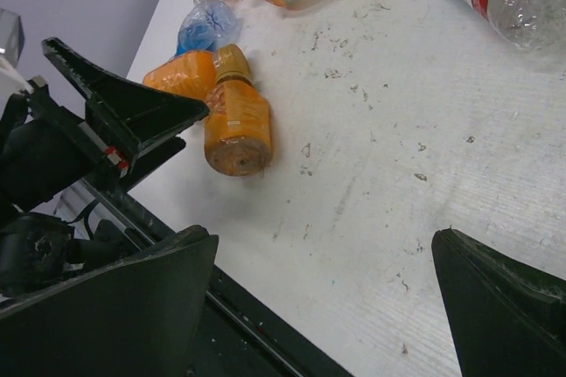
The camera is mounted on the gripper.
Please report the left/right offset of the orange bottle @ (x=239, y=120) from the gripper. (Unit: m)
0.082 to the left
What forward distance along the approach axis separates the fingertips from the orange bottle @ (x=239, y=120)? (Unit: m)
0.194
